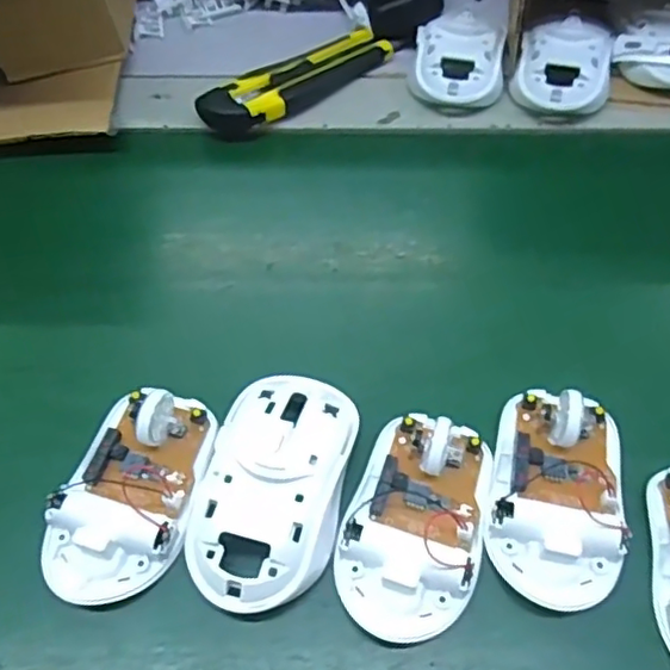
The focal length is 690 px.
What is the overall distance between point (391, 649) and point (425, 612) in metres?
0.019

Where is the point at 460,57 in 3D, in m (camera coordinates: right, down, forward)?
(0.079, -0.174, 0.434)

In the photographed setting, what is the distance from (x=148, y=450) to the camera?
1.032 ft

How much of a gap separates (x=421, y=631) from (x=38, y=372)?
21.8 centimetres

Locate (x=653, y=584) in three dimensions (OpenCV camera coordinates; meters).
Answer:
(0.132, 0.103, 0.287)

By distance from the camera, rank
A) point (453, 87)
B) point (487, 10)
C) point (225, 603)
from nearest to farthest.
point (225, 603) < point (453, 87) < point (487, 10)

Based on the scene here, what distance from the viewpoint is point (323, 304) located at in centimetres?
36.8

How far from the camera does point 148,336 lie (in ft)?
1.168

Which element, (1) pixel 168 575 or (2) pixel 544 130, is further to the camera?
(2) pixel 544 130

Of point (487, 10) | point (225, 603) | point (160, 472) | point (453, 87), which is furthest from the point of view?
point (487, 10)

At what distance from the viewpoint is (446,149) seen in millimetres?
439

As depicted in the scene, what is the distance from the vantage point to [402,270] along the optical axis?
0.380 metres

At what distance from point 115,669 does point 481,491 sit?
0.166 meters

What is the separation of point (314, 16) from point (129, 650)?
0.426 meters

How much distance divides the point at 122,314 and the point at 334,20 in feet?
0.888

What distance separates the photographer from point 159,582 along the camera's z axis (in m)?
0.289

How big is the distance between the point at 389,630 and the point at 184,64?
0.383m

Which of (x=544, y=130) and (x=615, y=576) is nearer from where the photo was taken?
(x=615, y=576)

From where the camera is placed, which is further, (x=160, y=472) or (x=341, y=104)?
(x=341, y=104)

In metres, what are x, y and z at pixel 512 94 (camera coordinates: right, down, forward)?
(0.115, -0.156, 0.449)

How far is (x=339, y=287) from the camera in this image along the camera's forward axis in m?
0.373

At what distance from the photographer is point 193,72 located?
0.472 meters

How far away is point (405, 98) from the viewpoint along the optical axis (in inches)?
17.80
